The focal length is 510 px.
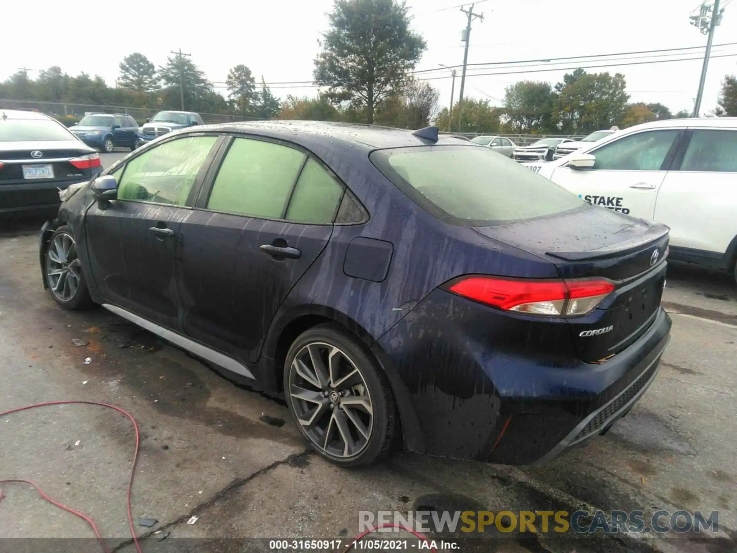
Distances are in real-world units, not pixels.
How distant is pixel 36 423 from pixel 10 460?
1.13 feet

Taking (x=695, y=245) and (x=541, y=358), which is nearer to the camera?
(x=541, y=358)

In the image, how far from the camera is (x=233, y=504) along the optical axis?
87.8 inches

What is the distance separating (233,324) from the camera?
9.10 ft

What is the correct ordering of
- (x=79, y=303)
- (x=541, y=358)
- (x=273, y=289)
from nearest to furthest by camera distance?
(x=541, y=358), (x=273, y=289), (x=79, y=303)

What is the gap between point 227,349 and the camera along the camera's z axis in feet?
9.36

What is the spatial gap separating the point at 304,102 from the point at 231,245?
149ft

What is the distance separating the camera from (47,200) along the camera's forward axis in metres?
6.38

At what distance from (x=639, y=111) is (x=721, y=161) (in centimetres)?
6922

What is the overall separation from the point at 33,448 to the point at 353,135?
228cm

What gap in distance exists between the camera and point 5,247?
6227 millimetres

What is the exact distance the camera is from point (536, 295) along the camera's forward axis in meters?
1.86

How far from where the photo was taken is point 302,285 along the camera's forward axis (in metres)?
2.38

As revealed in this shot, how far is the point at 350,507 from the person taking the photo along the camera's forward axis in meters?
2.24

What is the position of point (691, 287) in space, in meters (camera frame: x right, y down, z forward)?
(3.51, 0.12, 5.52)

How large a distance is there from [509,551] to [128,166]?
339 cm

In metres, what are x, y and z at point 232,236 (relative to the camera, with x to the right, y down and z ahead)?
(-0.73, -0.21, 2.69)

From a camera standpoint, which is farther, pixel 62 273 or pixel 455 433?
pixel 62 273

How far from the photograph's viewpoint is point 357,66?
123 ft

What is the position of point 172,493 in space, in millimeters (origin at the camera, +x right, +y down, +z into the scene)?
(-885, 976, 2283)

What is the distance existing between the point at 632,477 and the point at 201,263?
2488 millimetres

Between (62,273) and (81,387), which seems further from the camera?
(62,273)

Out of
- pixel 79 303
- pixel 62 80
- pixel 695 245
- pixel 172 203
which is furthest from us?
pixel 62 80
